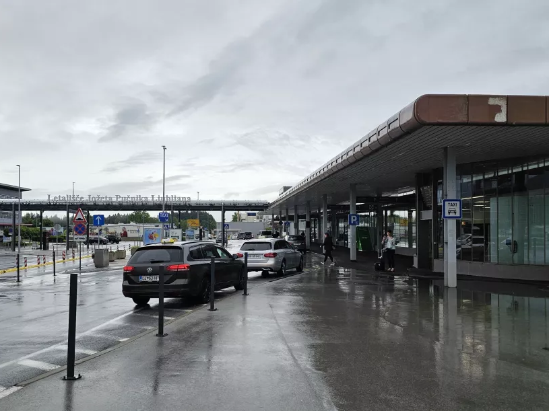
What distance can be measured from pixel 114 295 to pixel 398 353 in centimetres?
1055

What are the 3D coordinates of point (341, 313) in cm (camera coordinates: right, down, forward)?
(148, 237, 1081)

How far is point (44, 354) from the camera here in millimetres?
7588

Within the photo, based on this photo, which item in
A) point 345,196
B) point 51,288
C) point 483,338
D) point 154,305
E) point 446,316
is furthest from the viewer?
point 345,196

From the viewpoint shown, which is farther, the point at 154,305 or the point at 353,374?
the point at 154,305

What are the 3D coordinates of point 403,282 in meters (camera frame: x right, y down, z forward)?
(4.65, 2.79, 17.64)

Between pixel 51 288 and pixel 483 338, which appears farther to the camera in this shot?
pixel 51 288

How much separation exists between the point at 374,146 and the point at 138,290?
889 cm

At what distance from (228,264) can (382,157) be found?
25.9ft

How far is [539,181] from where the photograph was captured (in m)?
17.3

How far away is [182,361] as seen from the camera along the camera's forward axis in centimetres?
679

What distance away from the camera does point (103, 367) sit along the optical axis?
6.52m

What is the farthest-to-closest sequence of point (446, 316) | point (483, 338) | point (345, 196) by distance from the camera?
point (345, 196) → point (446, 316) → point (483, 338)

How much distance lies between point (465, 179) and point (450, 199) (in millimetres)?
5486

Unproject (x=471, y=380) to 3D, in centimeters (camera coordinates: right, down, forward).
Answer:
(236, 209, 585)

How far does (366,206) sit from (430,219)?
22.4 m

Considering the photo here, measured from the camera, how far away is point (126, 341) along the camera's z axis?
8.07 metres

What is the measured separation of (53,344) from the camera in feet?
27.4

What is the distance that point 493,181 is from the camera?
18991 millimetres

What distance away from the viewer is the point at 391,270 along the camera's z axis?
71.8 ft

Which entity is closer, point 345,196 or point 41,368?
point 41,368

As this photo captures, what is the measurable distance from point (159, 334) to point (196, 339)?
72cm

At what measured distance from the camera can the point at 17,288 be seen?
17.9 meters
